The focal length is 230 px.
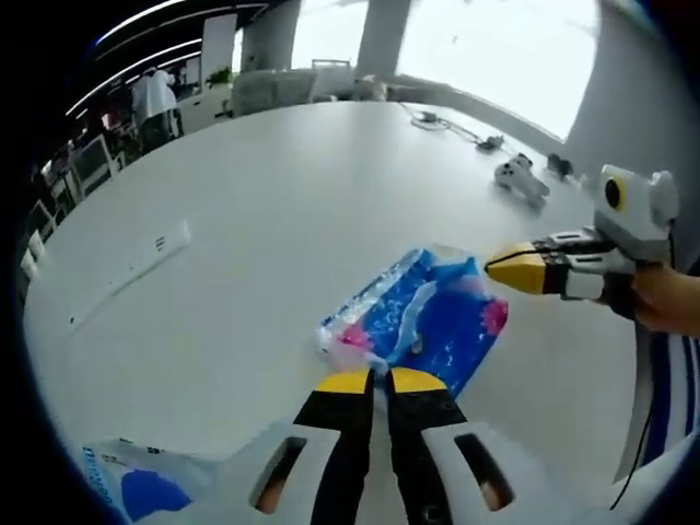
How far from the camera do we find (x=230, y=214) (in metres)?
0.234

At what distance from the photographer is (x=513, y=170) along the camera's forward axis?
39.1 centimetres

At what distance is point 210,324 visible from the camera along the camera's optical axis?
0.149m

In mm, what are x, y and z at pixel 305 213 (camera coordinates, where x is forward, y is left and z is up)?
(250, 76, 64)

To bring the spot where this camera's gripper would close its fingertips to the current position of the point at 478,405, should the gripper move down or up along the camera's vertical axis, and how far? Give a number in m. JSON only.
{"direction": "down", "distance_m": 0.051}

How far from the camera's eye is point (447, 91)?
1512 millimetres

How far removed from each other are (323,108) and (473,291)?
0.781 metres

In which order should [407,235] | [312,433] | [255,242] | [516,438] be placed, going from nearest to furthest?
1. [312,433]
2. [516,438]
3. [255,242]
4. [407,235]

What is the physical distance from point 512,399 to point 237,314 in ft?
0.766

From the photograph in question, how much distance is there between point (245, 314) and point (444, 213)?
10.26 inches

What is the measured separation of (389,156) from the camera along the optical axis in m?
0.394

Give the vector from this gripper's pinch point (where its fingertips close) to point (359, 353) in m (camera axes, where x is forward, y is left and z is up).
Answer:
(0.008, 0.005, 0.001)

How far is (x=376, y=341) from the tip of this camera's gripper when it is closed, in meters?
0.016

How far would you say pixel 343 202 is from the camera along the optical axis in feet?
0.896

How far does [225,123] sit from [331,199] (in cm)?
60.4

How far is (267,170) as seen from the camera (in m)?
0.311

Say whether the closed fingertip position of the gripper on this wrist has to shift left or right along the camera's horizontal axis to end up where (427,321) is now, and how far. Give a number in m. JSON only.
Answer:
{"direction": "right", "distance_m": 0.040}

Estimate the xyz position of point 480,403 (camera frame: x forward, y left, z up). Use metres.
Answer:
(0.142, -0.082, -0.100)

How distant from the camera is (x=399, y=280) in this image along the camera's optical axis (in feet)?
0.575

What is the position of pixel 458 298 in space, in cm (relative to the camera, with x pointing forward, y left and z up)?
(16.4, -6.4, -2.0)

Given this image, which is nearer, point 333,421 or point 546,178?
point 333,421

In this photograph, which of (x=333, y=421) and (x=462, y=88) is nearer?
(x=333, y=421)

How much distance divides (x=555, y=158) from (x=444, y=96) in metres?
1.350

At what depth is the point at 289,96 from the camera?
904mm

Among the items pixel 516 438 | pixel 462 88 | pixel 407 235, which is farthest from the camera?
pixel 462 88

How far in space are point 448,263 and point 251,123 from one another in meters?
0.667

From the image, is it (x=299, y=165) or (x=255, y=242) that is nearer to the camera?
(x=255, y=242)
